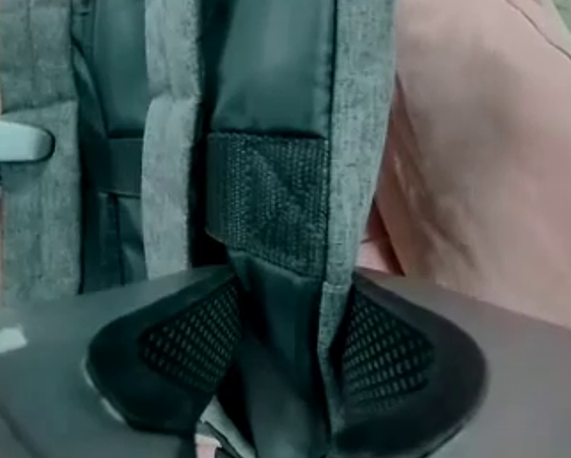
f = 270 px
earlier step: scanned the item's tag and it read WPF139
Q: need distance the dark shoulder strap at <268, 212> to point <366, 18>
Measure in cm.
A: 7.2 centimetres.
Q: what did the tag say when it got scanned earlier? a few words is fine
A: it read WPF139
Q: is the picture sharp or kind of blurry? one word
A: blurry
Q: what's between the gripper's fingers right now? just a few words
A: a dark strap with grey edging
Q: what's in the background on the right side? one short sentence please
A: there's some pale pink fabric on the right.
Q: Determine whether point <272, 126> is located at a distance greater than 10 centimetres from the camera.
A: No.
Q: Between point <330, 91> and the dark shoulder strap at <268, 212>, which is at greater depth?
A: The dark shoulder strap at <268, 212>.
